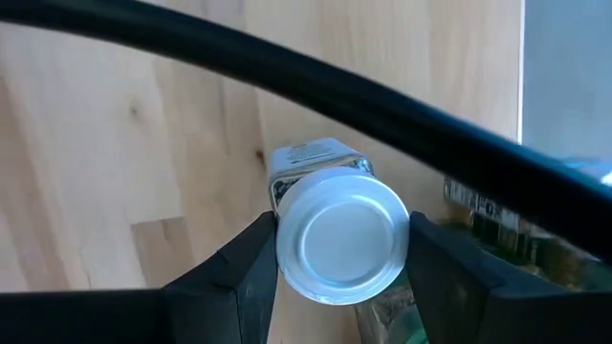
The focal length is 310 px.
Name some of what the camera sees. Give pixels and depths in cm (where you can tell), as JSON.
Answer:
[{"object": "black shelf wire", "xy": [382, 106]}, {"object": "white cap", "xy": [341, 249], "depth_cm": 9.8}]

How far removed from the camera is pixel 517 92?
0.239 m

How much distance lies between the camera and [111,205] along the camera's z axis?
25.5 centimetres

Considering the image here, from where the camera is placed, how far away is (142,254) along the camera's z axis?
26.8 cm

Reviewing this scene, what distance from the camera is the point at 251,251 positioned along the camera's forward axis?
0.075 meters

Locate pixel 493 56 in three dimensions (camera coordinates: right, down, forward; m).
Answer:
(0.137, -0.087, 0.229)

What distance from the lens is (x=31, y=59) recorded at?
0.734ft

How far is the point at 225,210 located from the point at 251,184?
0.106 feet

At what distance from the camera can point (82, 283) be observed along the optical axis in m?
0.264

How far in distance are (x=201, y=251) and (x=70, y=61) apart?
0.180 m

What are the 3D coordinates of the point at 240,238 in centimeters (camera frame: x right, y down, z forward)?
(-1.9, 1.7, 8.4)

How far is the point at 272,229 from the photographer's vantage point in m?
0.091

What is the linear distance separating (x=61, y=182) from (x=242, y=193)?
142 millimetres

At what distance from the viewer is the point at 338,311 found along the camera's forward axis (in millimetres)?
256

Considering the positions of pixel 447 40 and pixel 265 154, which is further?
pixel 265 154

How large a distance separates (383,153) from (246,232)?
166 mm

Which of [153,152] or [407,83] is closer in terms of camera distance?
[407,83]

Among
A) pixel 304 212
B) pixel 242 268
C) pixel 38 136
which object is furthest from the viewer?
pixel 38 136
